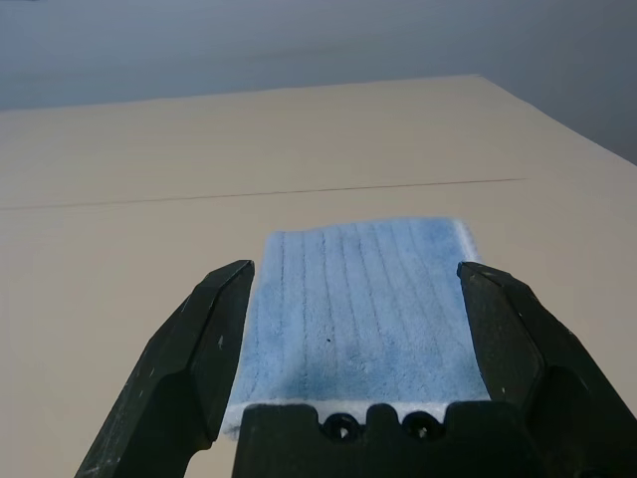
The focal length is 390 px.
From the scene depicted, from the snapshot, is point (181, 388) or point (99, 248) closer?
point (181, 388)

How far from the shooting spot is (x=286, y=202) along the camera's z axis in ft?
1.183

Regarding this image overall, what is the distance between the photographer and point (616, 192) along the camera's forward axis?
31.5 centimetres

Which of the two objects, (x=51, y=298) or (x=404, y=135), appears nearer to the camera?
(x=51, y=298)

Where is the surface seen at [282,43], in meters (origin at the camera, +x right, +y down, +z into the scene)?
(-0.061, -0.384, 0.766)

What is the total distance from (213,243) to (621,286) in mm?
276

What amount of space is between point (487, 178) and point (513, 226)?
0.087m

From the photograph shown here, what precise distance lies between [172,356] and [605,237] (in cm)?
29.8

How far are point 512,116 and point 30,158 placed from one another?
666 mm

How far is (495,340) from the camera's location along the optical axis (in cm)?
9.6

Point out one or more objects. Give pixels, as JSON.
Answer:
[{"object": "pale blue folded towel", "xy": [363, 304]}]

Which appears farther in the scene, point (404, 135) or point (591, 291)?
point (404, 135)

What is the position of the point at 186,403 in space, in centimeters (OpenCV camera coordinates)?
(-2.5, 3.3, 7.8)

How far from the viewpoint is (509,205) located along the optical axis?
31.7 cm

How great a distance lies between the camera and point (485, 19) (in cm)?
72.2

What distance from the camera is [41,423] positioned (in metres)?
0.188

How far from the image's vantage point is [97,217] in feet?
1.223

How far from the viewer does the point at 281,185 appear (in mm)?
392
